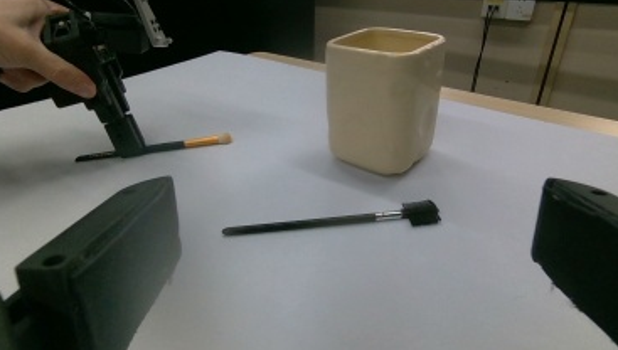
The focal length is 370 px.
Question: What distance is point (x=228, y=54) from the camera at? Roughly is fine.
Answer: It's roughly 0.71m from the lens.

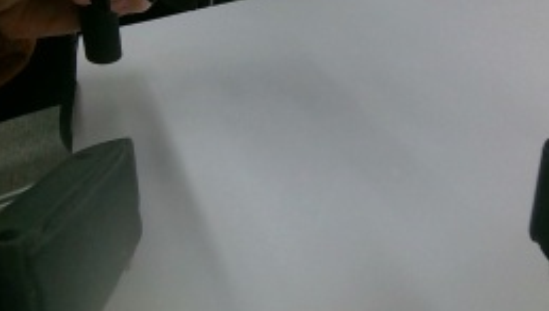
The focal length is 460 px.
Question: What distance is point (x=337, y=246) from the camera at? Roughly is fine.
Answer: It's roughly 0.25m from the lens.

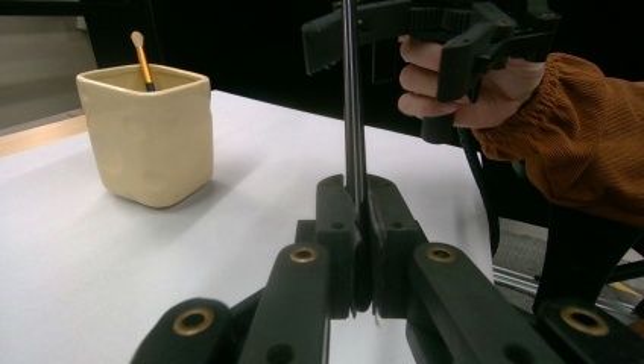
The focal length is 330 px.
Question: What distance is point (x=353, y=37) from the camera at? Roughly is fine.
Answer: It's roughly 0.12m from the lens.

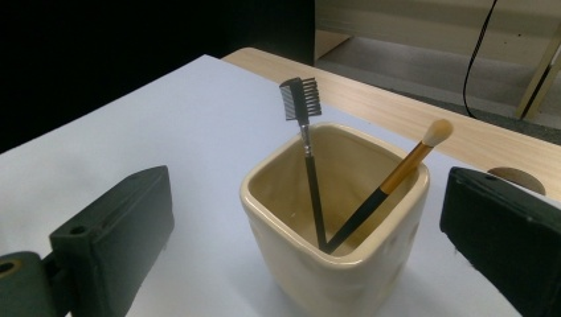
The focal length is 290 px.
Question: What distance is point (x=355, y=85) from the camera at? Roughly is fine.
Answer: It's roughly 0.46m from the lens.

